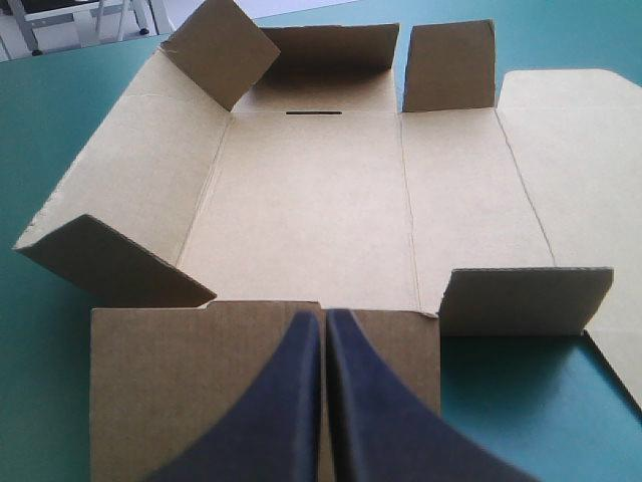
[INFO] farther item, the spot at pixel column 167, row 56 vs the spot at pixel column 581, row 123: The spot at pixel column 581, row 123
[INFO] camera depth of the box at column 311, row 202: 38.2 centimeters
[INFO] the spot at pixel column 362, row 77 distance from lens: 52.5 centimeters
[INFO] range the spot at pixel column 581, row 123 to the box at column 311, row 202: 29.8 centimeters
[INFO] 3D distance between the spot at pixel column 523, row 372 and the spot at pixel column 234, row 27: 34.4 centimeters
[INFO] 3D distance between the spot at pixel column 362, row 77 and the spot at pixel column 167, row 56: 20.2 centimeters
